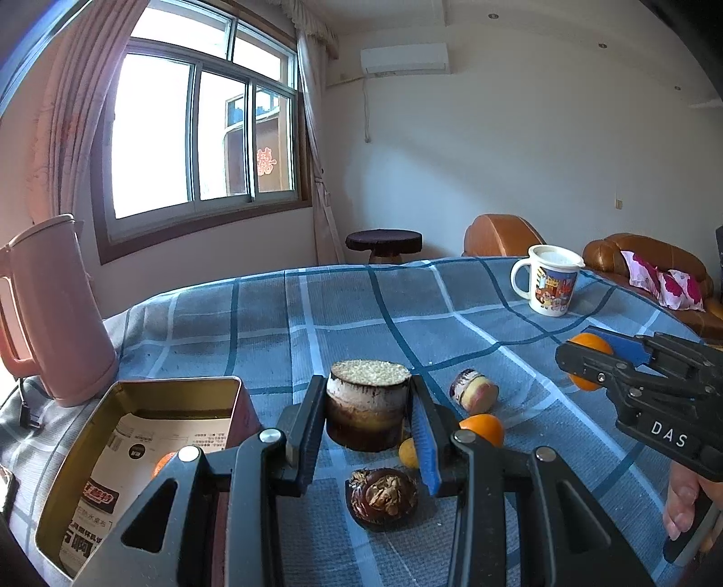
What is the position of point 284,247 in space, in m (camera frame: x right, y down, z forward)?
(-0.598, -0.481, 2.006)

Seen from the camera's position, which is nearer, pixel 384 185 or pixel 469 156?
pixel 469 156

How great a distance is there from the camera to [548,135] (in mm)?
1742

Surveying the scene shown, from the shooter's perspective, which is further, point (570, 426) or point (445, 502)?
point (570, 426)

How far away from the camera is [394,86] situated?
1.93 m

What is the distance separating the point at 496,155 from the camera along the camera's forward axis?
199.1cm

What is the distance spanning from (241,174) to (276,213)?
39.5cm

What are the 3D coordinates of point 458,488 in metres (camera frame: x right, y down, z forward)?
(0.027, 0.051, 0.064)

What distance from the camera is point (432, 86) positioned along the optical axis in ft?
6.04

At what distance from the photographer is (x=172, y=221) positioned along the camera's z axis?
3.417 ft

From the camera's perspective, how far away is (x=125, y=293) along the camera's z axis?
80.9 centimetres

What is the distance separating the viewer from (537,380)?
23.5 centimetres

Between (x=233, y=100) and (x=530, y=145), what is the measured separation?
7.977 ft

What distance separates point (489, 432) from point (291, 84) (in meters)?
2.72

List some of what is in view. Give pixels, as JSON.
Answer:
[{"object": "open gold-coloured metal tin", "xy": [135, 456]}]

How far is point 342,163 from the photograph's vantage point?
2384mm

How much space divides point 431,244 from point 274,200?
1461mm

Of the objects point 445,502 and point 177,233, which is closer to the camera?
point 445,502
